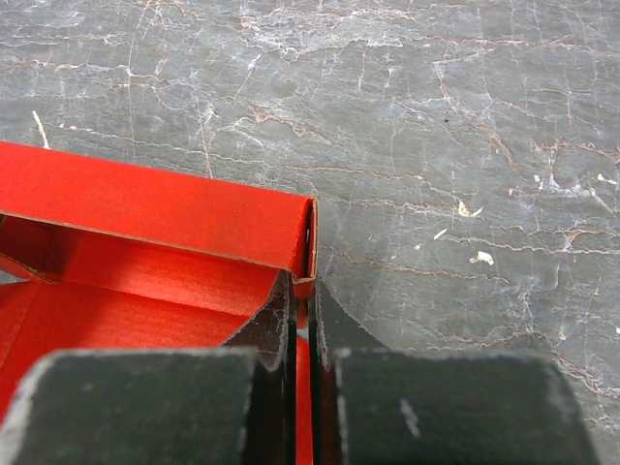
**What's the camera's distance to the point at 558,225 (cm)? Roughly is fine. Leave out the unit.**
18

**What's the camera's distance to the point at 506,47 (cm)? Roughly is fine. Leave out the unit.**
21

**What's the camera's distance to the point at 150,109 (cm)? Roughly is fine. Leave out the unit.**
21

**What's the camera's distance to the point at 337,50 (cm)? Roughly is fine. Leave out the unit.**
22

